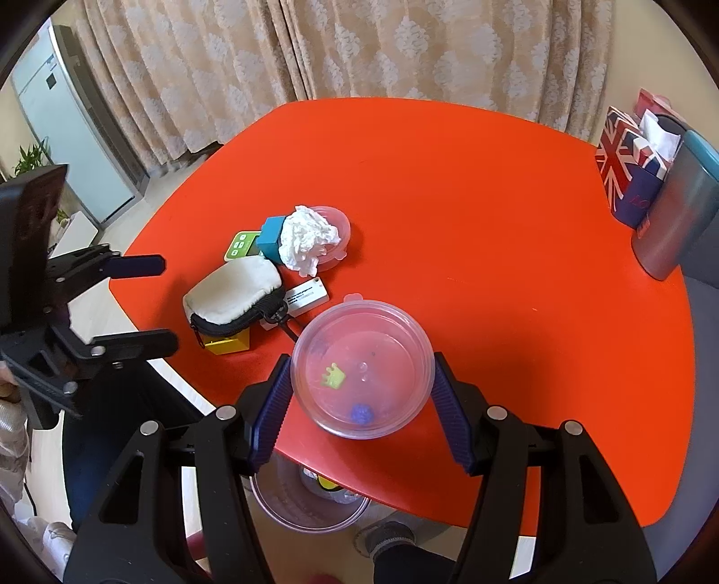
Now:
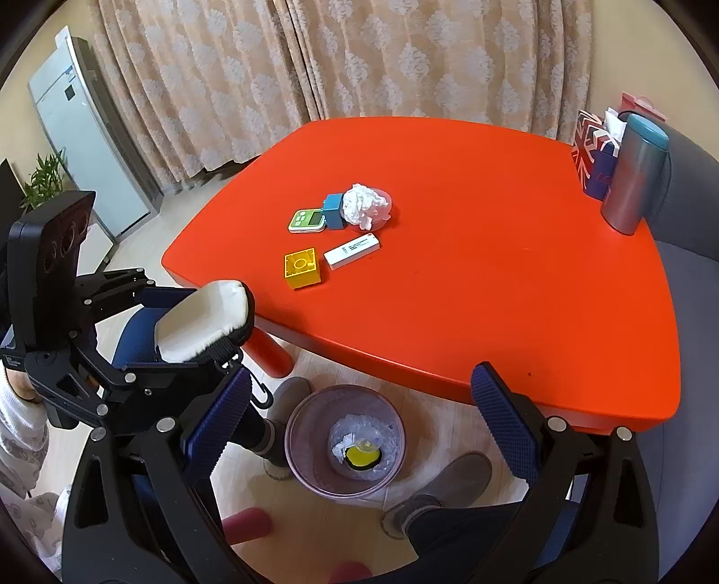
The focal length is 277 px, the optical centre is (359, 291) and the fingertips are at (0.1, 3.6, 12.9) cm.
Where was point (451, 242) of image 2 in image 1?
[431, 295]
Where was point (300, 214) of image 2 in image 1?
[240, 239]
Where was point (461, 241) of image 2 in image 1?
[445, 292]
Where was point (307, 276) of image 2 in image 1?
[227, 345]
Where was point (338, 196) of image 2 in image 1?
[279, 222]
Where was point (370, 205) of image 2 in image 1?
[313, 244]
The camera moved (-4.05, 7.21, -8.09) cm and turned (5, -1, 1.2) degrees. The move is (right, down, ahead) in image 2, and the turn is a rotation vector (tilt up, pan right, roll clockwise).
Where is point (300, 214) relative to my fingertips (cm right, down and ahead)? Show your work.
Same point in image 1: (240, 239)
Lens distortion: too large to triangulate
Depth by eye ≈ 34.5 cm
Right of the camera ≈ -7.6 cm
Down from the camera ≈ -10.0 cm
Offset = (right, down, depth) - fingertips = (-7.6, -10.0, 34.5) - (0.1, 3.6, 12.9) = (-7.7, -13.6, 21.6) cm
If I closed now, would that point be between the fingertips? no
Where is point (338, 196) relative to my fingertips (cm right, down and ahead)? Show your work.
Same point in image 1: (279, 222)
Lens distortion: small
Without the rotation = (279, 222) rotated by (-5, 1, -1.2) degrees = (284, 249)
Shift in x = 284 - 338 = -54 px
Pixels from centre = 284 - 359 = -75 px
Depth = (focal length · move right - pixels from centre · move ahead) / shift = (277 · (-4.05) - (-75) · (-8.09)) / (-54) = (-1121.85 - 606.75) / (-54) = -1728.6 / (-54) = 32.0 cm
Right of the camera ≈ -2.5 cm
Down from the camera ≈ -11.5 cm
Offset = (right, down, depth) - fingertips = (-2.5, -11.5, 32.0) - (0.1, 3.6, 12.9) = (-2.6, -15.1, 19.1) cm
If I closed now, would that point be between the fingertips? no
